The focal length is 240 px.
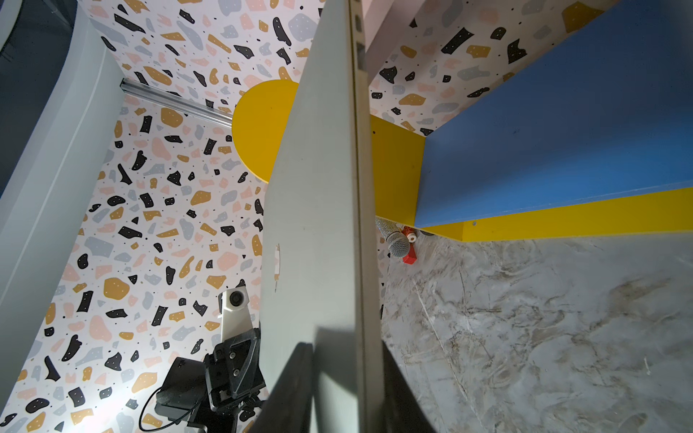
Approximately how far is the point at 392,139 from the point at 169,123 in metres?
0.703

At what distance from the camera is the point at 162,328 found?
0.701m

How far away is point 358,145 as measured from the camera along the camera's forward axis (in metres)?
0.083

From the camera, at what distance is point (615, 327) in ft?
0.998

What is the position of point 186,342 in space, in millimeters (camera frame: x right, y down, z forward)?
(-456, 349, 712)

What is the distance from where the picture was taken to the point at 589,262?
342 millimetres

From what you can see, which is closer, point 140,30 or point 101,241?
point 140,30

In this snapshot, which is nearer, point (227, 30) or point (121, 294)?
point (227, 30)

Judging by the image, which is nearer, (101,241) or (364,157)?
(364,157)

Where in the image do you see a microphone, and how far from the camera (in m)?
[398, 243], 0.534 m

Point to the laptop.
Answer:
(318,225)

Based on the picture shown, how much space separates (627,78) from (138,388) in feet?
3.585

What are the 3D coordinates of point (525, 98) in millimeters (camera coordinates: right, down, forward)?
(255, -150, 335)

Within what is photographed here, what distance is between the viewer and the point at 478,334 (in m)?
0.479

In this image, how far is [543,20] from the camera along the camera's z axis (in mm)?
382

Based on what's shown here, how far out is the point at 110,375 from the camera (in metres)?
0.650

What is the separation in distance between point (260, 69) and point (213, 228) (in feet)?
1.530

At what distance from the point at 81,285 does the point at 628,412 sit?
1.111m

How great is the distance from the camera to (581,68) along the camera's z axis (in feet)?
0.902
